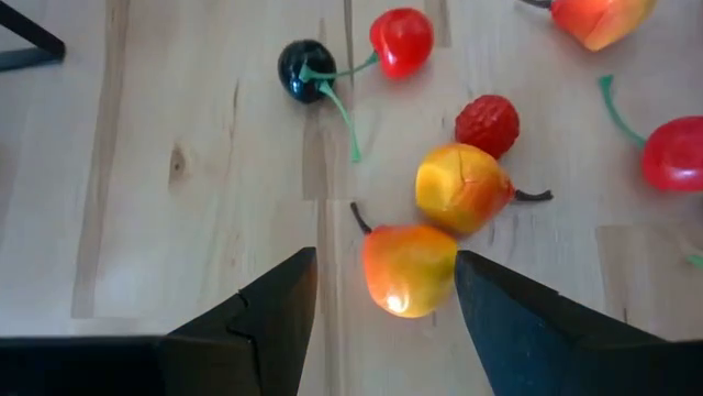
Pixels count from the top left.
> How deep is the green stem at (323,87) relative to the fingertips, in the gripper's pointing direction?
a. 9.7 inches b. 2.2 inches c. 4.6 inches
b
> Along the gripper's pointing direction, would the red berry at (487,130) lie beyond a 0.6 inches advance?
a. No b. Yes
b
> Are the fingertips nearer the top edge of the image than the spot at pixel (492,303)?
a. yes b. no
a
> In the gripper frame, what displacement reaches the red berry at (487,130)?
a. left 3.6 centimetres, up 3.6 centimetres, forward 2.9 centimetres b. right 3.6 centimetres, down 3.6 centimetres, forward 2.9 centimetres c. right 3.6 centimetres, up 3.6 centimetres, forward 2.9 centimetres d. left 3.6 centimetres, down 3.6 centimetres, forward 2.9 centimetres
c
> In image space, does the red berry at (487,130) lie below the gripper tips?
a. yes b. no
b
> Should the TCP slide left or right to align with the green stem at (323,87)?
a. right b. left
b
